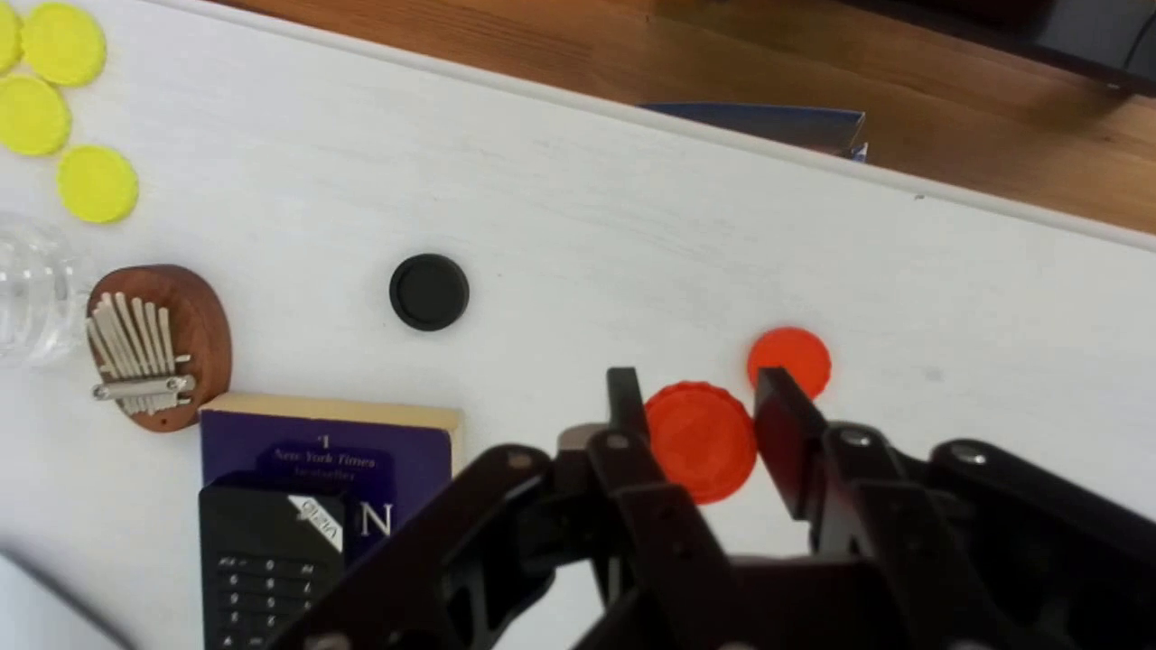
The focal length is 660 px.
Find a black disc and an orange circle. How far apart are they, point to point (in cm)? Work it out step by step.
Black disc: at (427, 285), depth ≈ 26.4 cm
Orange circle: at (700, 422), depth ≈ 16.8 cm
Offset across the image ≈ 10.1 cm
Depth offset = 26.4 − 16.8 = 9.6 cm
Straight-line distance = √(offset across the image² + depth offset²) = √(10.1² + 9.6²) = 13.9 cm
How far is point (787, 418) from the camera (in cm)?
14.4
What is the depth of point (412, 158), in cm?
26.1
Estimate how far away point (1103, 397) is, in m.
0.244
